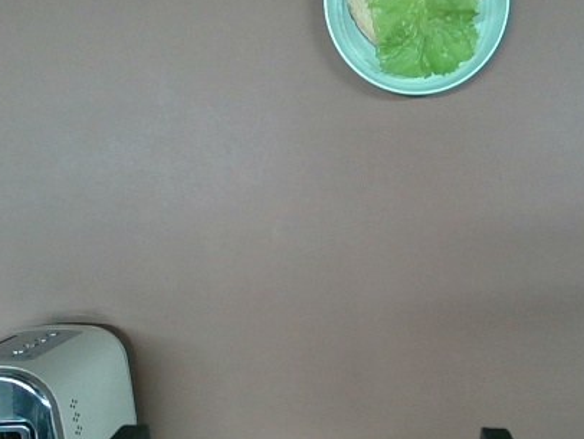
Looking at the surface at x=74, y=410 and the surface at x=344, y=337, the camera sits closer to the surface at x=74, y=410.
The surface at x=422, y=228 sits 631 millimeters from the camera.
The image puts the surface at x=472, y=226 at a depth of 625 millimeters.
